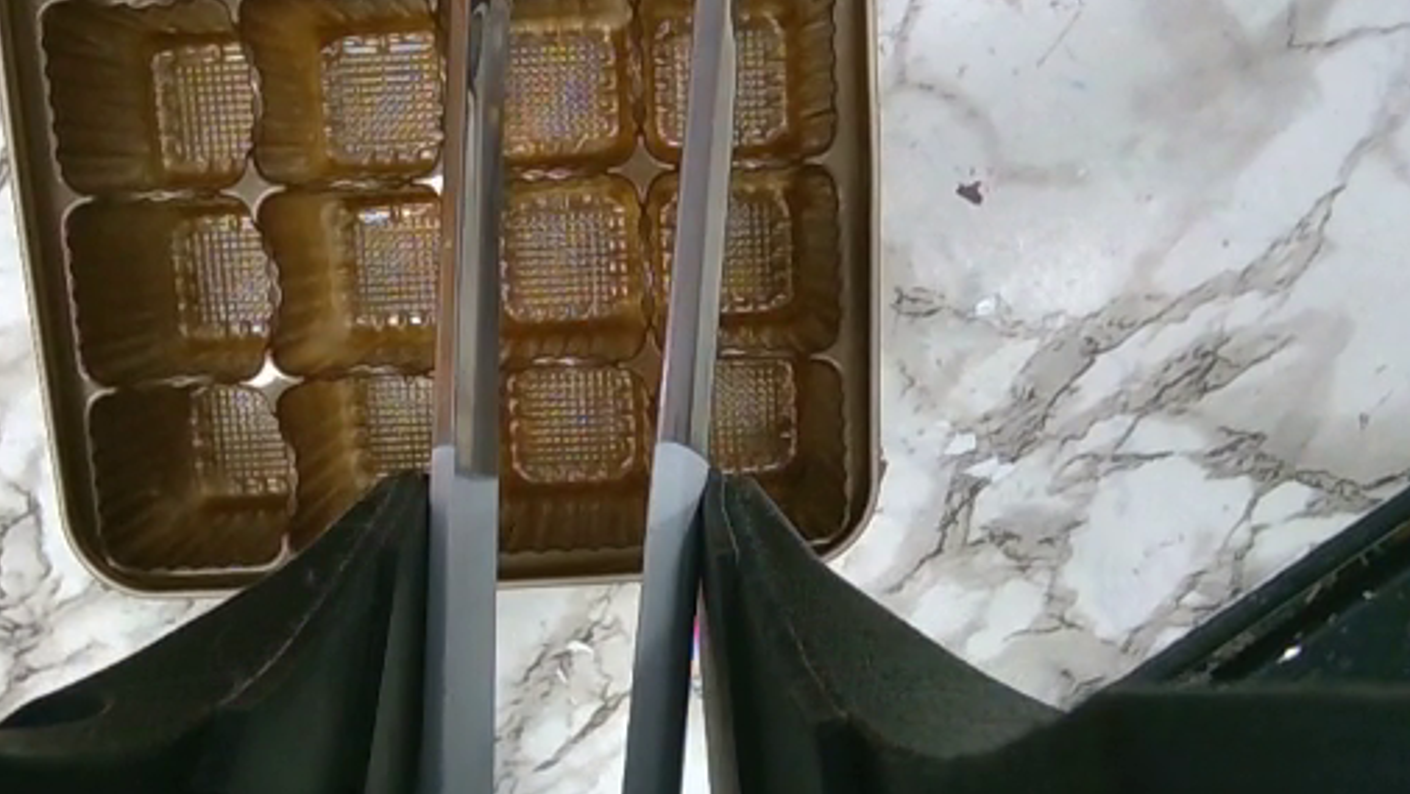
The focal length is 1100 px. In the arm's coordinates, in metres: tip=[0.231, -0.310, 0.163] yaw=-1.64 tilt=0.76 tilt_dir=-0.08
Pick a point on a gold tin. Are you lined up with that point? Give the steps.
Gold tin: at (224, 146)
Going straight down, the gripper lands at: (592, 372)
Error right in the image ≈ -0.095 m
Error up in the image ≈ 0.060 m
Image right, in the arm's axes = (cos(yaw), sin(yaw)) = (cos(-1.64), sin(-1.64)) = (-0.069, -0.998)
Image up, in the arm's axes = (-sin(yaw), cos(yaw)) = (0.998, -0.069)
Move = error right × image right + error up × image up = -0.095 × (-0.069, -0.998) + 0.060 × (0.998, -0.069) = (0.066, 0.091) m
Goal = tip + move = (0.231, -0.310) + (0.066, 0.091) = (0.297, -0.219) m
Length of the move = √(0.066² + 0.091²) = 0.112 m
Lined up (within 0.02 m)? 0.112 ≥ 0.02, so no
